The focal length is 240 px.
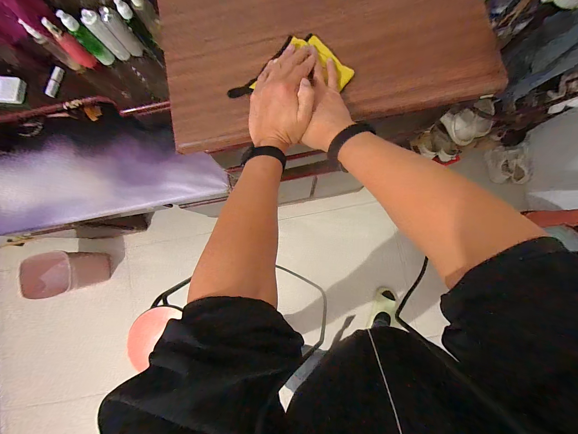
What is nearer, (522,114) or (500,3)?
(500,3)

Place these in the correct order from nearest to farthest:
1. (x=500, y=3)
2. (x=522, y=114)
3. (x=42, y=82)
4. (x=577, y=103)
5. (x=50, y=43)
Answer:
1. (x=500, y=3)
2. (x=50, y=43)
3. (x=42, y=82)
4. (x=577, y=103)
5. (x=522, y=114)

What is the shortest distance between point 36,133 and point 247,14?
2.833 ft

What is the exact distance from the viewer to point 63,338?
127.3 centimetres

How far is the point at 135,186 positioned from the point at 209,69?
1.980ft

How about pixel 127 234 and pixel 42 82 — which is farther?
pixel 127 234

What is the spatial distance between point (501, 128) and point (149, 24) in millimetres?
1427

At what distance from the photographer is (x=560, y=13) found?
0.539 metres

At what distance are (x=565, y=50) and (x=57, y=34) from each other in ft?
4.039

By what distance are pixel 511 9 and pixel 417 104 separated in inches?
17.48

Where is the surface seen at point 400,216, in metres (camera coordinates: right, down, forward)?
(0.126, -0.001, 0.273)

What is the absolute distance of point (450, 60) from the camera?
0.423 meters

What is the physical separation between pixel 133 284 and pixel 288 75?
161.4 cm

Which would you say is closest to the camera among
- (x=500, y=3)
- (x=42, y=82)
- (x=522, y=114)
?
(x=500, y=3)

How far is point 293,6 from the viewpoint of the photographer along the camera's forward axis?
46.1 cm

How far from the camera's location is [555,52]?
565 millimetres

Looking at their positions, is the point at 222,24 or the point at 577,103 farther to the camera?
the point at 577,103

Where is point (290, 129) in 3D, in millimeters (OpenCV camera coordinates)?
(2, -136, 378)

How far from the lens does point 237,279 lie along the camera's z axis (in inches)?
9.20

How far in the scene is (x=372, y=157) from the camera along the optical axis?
315 millimetres

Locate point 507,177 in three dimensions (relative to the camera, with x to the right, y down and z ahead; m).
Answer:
(1.145, -0.207, 1.275)

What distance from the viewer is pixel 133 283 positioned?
1.510 m

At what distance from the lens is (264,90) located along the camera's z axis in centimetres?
39.2
